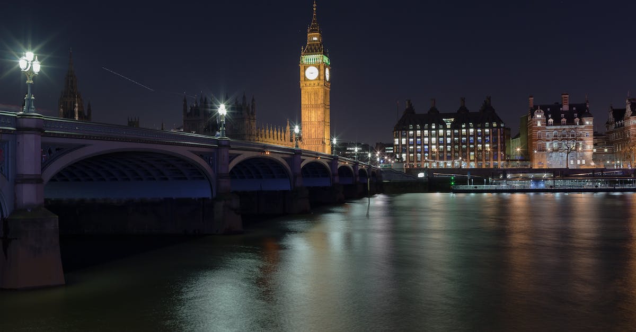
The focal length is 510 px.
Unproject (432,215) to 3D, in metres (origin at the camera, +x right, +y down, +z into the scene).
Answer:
(13.56, 5.89, 60.19)

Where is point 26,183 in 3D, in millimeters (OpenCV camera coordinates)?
(-12039, 723, 21047)

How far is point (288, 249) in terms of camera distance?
33.2m

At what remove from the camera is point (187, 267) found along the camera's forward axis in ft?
88.2

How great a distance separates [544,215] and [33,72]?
173 feet

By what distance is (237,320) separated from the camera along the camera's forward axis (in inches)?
679

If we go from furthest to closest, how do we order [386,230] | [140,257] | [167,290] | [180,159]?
[386,230], [180,159], [140,257], [167,290]

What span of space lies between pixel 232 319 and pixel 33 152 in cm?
1144

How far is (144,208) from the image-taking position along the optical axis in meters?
39.8

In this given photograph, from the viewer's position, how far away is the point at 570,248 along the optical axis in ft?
109

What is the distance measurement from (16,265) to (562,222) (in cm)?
4656

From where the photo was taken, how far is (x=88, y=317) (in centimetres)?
1764

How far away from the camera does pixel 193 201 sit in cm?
3950

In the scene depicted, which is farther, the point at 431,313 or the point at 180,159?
the point at 180,159

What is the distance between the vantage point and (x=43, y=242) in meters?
20.9

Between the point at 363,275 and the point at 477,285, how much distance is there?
215 inches

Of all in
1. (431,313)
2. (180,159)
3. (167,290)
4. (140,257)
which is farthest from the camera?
(180,159)

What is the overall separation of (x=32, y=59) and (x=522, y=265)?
25.7m

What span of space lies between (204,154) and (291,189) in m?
22.2

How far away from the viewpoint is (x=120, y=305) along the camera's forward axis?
761 inches

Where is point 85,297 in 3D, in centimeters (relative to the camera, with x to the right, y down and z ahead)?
(-928, 524, 2028)

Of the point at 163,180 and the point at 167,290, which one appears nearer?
the point at 167,290

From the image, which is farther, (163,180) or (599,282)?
(163,180)
